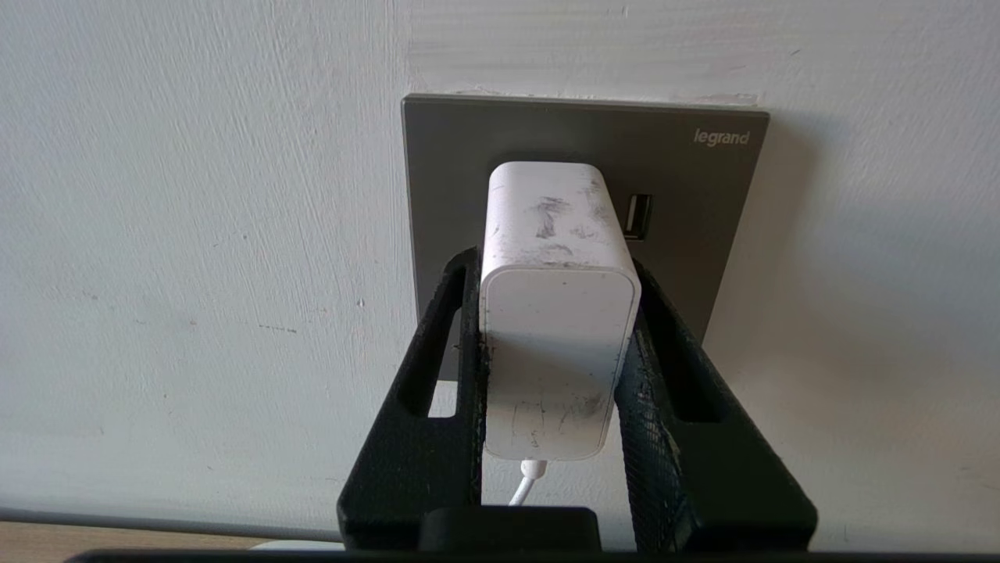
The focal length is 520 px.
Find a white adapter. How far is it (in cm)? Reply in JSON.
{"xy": [558, 313], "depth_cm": 9.6}
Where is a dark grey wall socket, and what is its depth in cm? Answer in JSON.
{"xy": [586, 141], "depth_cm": 12.9}
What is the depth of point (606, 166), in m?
0.132
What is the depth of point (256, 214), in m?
0.154
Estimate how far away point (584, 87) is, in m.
0.133
